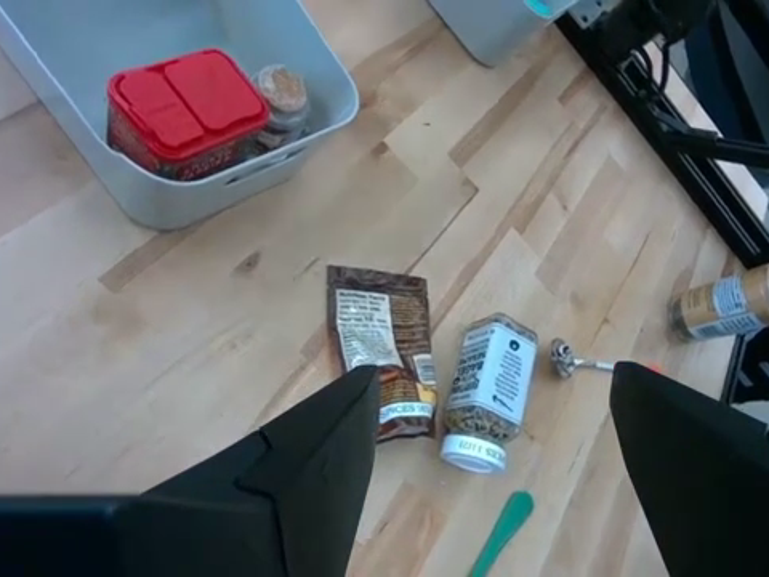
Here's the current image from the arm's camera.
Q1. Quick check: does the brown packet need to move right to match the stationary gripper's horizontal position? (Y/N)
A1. Y

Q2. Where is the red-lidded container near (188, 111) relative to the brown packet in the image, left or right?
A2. left

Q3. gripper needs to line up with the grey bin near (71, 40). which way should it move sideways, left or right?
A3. left

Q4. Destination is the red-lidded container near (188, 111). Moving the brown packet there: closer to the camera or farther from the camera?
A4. closer

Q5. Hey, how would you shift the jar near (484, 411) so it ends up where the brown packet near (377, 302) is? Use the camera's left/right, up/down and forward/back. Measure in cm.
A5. 7.5 left, 7.3 up, 2.2 forward

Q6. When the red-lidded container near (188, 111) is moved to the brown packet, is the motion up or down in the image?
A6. down

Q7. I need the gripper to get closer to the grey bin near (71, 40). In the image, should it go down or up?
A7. up

